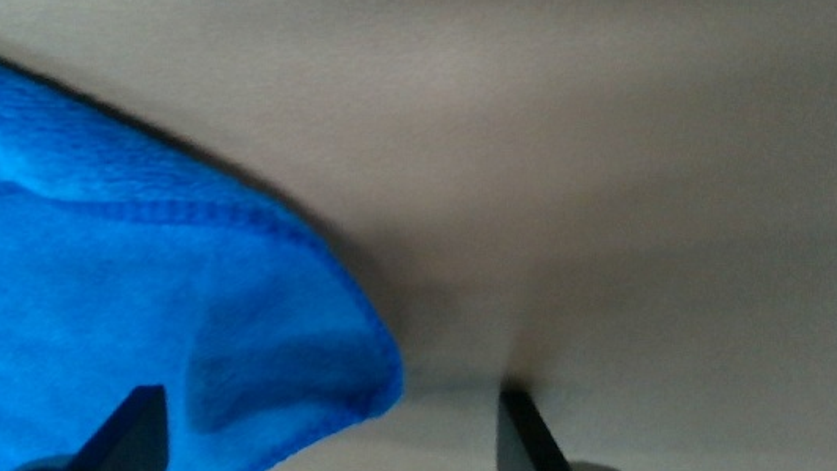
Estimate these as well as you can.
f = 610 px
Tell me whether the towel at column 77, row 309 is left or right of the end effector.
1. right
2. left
2
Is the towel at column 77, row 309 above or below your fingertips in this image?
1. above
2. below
1
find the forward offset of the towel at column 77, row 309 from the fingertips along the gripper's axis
8 mm
